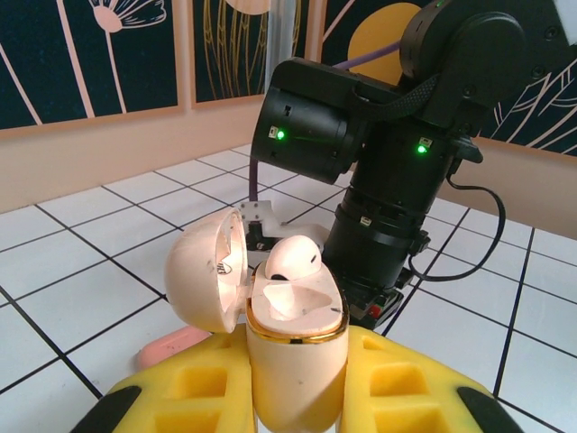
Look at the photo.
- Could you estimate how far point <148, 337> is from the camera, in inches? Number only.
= 12.5
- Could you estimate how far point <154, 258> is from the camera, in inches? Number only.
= 16.7
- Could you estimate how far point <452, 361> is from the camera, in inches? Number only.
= 12.6
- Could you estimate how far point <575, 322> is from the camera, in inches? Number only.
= 15.0
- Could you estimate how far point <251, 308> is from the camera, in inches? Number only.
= 3.1
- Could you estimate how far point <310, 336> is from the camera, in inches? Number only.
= 2.6
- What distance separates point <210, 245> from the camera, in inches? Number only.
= 2.8
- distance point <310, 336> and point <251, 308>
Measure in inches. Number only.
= 0.7
